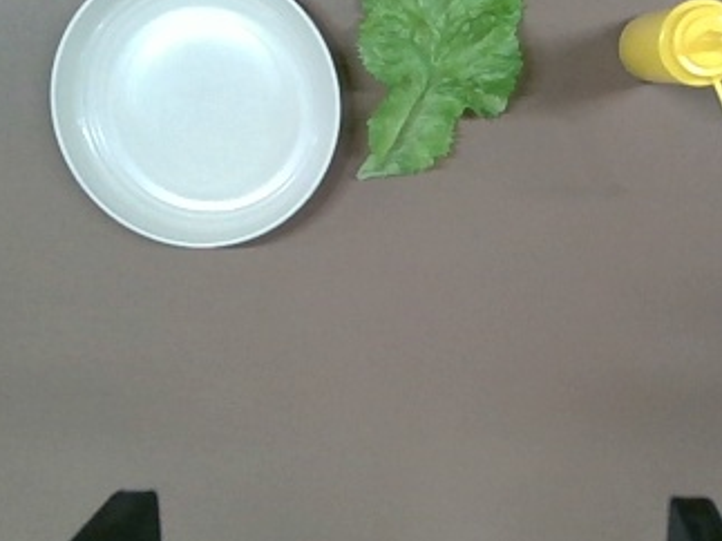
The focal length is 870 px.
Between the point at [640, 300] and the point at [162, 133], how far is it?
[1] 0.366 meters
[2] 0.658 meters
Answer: [1] 0.366 meters
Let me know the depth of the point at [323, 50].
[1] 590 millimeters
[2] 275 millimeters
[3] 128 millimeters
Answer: [1] 590 millimeters
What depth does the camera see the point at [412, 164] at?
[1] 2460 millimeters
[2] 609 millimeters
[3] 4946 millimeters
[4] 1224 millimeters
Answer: [2] 609 millimeters
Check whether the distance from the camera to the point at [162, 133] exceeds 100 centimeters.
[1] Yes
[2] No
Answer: [2] No
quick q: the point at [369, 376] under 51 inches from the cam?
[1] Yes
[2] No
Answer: [1] Yes
